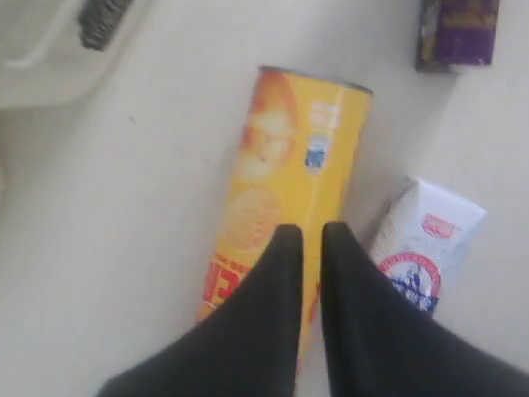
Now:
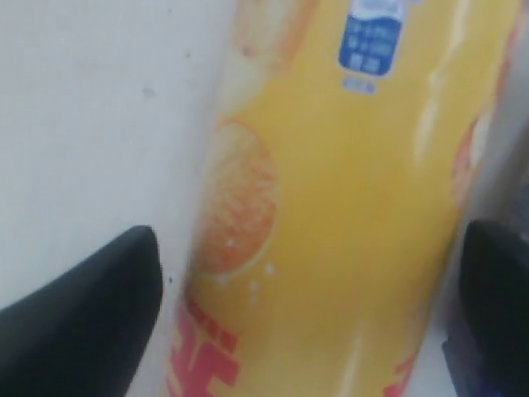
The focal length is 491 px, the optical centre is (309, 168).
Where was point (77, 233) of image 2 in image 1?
[151, 231]
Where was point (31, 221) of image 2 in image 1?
[128, 222]
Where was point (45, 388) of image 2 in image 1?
on the gripper
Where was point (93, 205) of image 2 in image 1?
[162, 216]
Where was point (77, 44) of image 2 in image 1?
[167, 135]
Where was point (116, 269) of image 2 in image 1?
on the gripper
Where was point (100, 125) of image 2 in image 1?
[172, 175]
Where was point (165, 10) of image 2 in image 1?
[212, 122]
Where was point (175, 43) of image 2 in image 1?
[215, 138]
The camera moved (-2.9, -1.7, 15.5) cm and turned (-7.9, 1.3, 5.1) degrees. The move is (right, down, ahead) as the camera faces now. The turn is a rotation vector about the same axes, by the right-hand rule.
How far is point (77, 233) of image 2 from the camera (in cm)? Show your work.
In image 1: (151, 231)
Lens distortion: small
Corrected for the turn = (151, 231) rotated by (7.9, -1.3, -5.1) degrees = (144, 177)
Disparity in x = 144 - 77 = 67 px
Pixels from centre = 144 - 309 = -165 px
Depth = (focal length · move right - pixels from centre · move ahead) / disparity = (491 · (-2.9) - (-165) · 15.5) / 67 = (-1423.9 - (-2557.5)) / 67 = 1133.6 / 67 = 16.9 cm
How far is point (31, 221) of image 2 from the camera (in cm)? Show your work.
In image 1: (128, 222)
Lens distortion: small
Corrected for the turn = (128, 222) rotated by (7.9, -1.3, -5.1) degrees = (119, 171)
Disparity in x = 119 - 31 = 88 px
Pixels from centre = 119 - 309 = -190 px
Depth = (focal length · move right - pixels from centre · move ahead) / disparity = (491 · (-2.9) - (-190) · 15.5) / 88 = (-1423.9 - (-2945)) / 88 = 1521.1 / 88 = 17.3 cm
